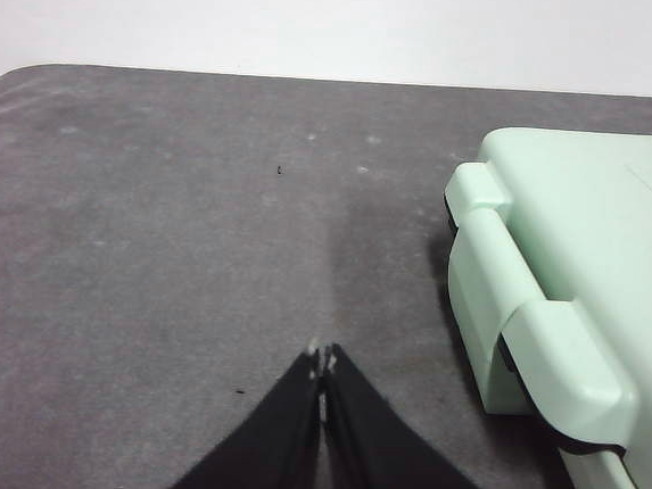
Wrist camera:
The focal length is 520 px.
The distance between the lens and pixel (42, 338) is 27.4 centimeters.
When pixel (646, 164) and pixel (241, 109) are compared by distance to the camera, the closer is pixel (646, 164).
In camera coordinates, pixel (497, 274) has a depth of 23.0 centimeters.
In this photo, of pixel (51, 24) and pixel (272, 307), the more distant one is pixel (51, 24).
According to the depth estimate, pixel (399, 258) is 35.6 centimeters from the camera.
